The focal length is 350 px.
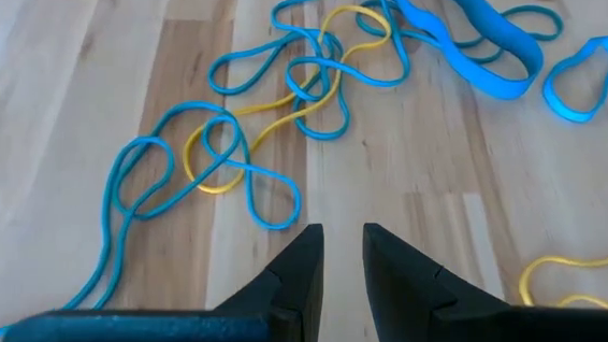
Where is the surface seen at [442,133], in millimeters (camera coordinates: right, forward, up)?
(75, 187, 20)

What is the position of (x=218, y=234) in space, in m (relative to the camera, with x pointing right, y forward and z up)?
(-0.039, 0.159, -0.029)

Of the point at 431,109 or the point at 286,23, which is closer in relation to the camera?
the point at 431,109

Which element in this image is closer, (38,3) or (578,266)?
(578,266)

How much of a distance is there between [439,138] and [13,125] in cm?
22.2

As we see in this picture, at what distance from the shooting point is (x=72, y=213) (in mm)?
162

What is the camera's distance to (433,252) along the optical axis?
158 millimetres

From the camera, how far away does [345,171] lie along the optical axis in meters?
0.175

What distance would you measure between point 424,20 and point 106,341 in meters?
0.225

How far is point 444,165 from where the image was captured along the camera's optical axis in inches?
7.03

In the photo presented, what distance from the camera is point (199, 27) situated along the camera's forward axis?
0.712ft

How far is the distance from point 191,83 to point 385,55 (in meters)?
0.114

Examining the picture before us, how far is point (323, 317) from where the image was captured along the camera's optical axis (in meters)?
0.144

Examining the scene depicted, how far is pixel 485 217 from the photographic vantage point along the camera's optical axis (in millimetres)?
166

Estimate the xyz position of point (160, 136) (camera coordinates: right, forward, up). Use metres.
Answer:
(-0.074, 0.182, 0.018)

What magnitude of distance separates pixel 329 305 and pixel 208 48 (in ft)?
0.521

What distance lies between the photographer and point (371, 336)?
141 mm

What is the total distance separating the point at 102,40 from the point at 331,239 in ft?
0.584

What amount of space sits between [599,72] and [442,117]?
11.3cm

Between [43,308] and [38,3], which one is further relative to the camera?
[38,3]

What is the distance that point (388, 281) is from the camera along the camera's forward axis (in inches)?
3.11

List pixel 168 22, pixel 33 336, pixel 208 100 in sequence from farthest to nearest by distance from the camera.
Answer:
pixel 168 22, pixel 208 100, pixel 33 336

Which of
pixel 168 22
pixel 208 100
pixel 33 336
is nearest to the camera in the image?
pixel 33 336
